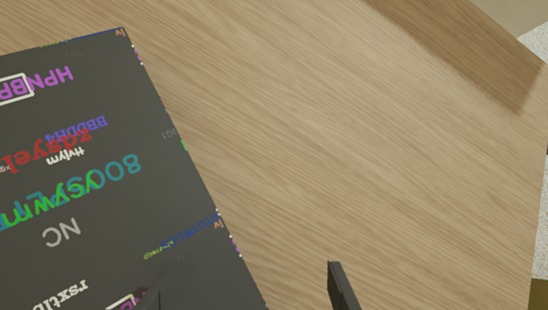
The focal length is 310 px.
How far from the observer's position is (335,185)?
23.0 centimetres

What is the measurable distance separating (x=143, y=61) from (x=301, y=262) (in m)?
0.168

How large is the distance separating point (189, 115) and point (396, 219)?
0.171 m

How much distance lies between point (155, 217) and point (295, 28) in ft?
0.593

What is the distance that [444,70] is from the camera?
301 mm

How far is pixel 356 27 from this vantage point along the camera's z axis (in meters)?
0.275

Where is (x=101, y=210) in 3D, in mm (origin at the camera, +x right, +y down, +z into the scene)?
(-81, 26, 148)

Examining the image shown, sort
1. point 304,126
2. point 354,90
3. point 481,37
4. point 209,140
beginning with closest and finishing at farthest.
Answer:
point 209,140 → point 304,126 → point 354,90 → point 481,37

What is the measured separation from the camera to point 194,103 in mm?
209

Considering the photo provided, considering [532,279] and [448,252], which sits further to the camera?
[532,279]

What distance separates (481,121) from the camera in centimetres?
30.1

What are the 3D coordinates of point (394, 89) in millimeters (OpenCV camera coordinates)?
(105, -57, 273)

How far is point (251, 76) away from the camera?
8.98 inches

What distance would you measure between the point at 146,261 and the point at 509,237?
0.299 m

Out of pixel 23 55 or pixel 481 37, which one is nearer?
pixel 23 55

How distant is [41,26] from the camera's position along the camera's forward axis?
0.188 metres

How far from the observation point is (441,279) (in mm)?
243
